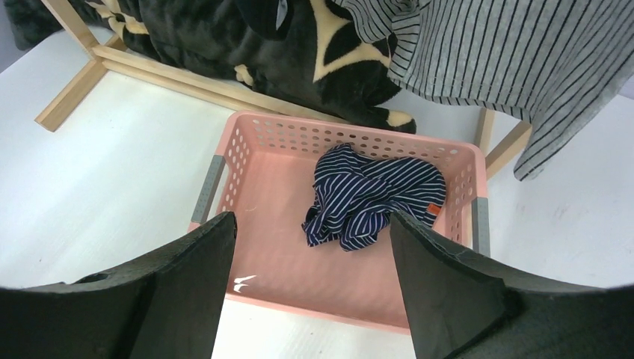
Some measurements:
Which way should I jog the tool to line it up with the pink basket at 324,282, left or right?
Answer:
That's right.
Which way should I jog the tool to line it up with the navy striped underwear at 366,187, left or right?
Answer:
That's right.
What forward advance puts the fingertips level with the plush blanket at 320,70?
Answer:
About 23.5cm, forward only.
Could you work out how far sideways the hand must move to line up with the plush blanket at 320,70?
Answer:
Probably 0.7cm right.
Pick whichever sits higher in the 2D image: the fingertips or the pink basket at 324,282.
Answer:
The fingertips are higher in the 2D image.
